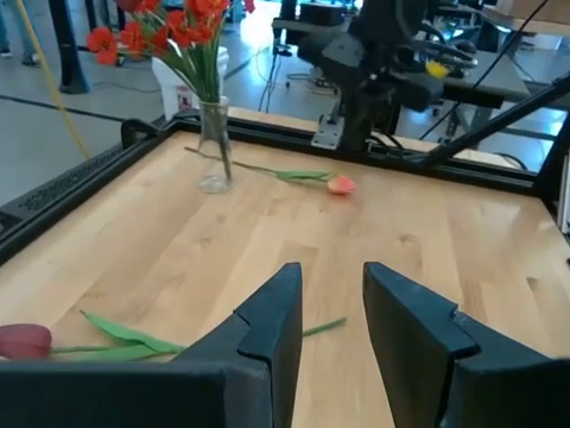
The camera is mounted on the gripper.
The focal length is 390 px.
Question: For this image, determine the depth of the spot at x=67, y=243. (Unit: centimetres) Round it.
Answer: I'd estimate 50 centimetres.

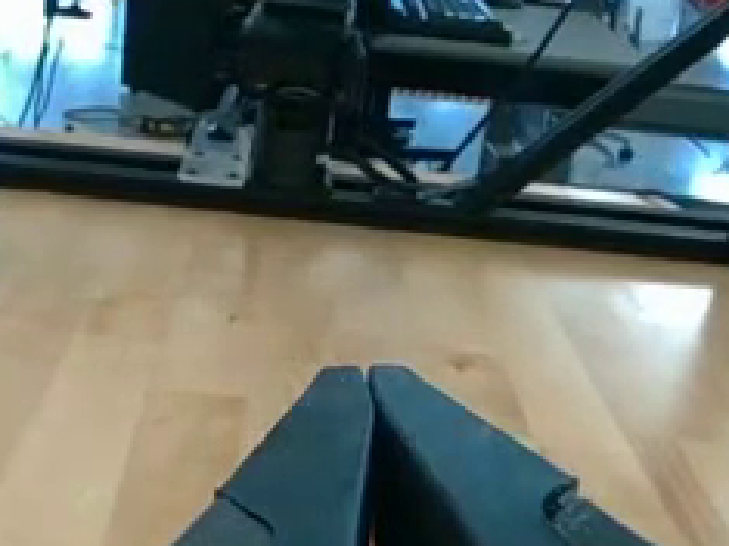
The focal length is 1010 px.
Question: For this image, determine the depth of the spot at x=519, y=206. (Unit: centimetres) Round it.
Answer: I'd estimate 81 centimetres.

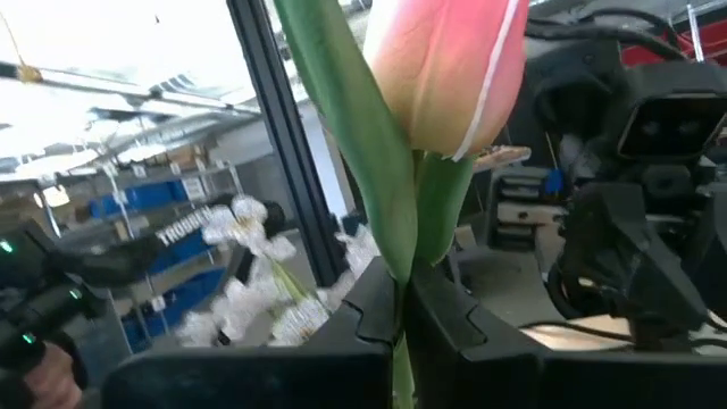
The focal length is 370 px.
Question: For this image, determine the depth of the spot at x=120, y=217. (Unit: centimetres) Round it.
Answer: I'd estimate 295 centimetres.

